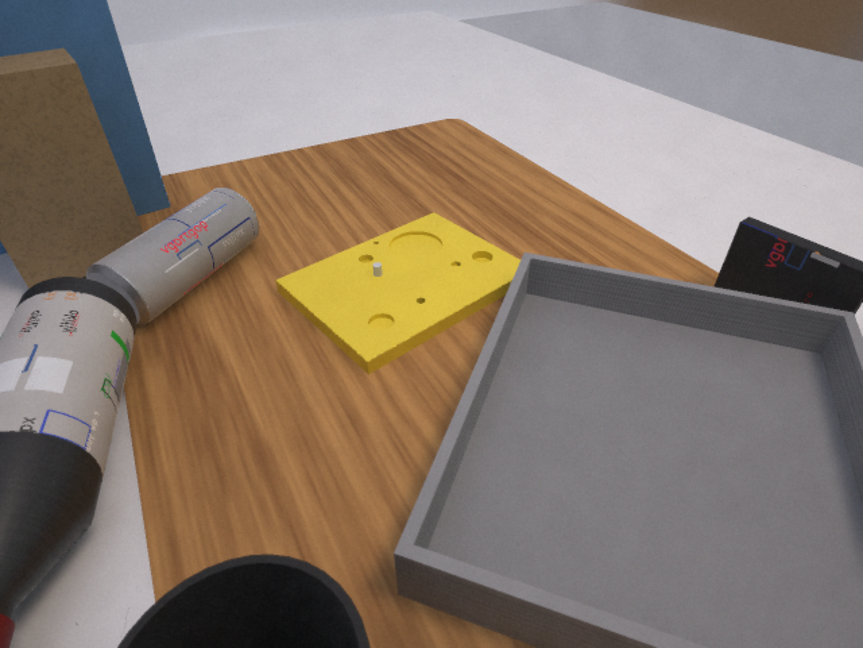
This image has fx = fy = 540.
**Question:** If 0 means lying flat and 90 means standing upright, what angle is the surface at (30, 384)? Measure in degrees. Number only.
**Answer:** 16

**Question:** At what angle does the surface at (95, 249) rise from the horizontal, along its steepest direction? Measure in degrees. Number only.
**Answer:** 90

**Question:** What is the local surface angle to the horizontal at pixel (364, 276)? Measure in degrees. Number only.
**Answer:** 0

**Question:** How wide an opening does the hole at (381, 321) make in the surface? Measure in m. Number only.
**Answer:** 0.02

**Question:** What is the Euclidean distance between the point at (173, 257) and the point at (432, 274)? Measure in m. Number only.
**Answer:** 0.19

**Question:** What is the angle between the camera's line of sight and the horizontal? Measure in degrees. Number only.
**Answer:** 40

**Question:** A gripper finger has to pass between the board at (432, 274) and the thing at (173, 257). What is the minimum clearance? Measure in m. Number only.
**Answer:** 0.05

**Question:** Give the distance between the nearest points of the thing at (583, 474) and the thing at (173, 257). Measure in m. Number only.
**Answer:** 0.23

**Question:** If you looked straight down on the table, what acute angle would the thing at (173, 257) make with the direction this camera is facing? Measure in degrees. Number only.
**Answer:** 23

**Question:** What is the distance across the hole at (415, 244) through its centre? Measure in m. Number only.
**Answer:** 0.05

